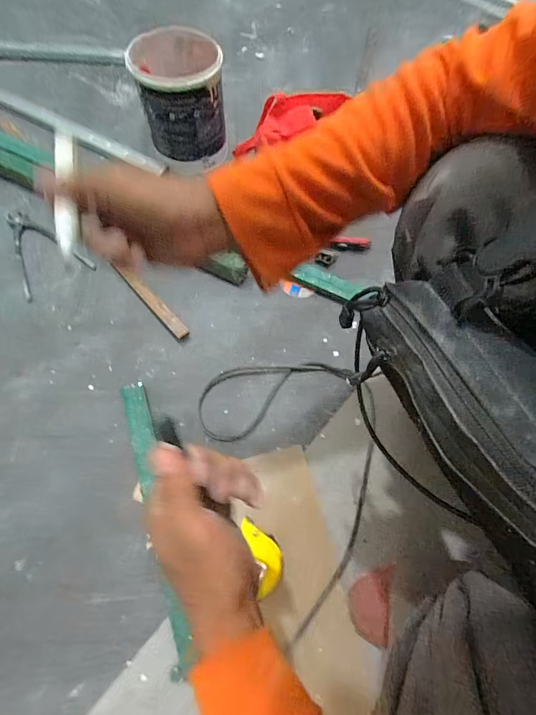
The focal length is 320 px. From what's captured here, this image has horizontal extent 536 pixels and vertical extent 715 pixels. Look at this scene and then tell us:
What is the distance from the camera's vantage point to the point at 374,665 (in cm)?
42.6

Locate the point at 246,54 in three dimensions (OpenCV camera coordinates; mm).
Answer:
(-64, -909, 953)

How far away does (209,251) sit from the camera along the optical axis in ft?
0.900

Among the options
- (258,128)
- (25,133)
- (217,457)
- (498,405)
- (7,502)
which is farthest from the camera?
(25,133)

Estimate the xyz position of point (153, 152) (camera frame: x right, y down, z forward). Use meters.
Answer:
(-0.276, -0.493, 0.763)

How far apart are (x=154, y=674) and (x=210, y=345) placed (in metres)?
0.479

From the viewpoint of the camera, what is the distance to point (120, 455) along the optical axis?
0.521 m

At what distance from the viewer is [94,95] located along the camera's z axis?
0.874 meters

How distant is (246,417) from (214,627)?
1.215ft

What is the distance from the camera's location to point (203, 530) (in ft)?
0.648

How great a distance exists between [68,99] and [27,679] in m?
1.260

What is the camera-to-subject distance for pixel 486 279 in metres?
0.150

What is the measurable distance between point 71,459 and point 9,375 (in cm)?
19.6

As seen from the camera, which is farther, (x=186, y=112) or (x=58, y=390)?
(x=186, y=112)

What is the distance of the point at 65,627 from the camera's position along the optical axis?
43.6 centimetres

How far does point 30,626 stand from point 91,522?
0.141 meters

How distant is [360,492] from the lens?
0.517 m

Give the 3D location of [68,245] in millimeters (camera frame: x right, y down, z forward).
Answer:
(-147, -83, 233)

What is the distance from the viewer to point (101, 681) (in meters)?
0.413

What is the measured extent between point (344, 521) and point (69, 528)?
0.422 metres

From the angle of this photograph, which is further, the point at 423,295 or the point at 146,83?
the point at 146,83

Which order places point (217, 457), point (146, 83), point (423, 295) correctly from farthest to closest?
point (146, 83) → point (217, 457) → point (423, 295)

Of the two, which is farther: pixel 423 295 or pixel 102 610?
pixel 102 610
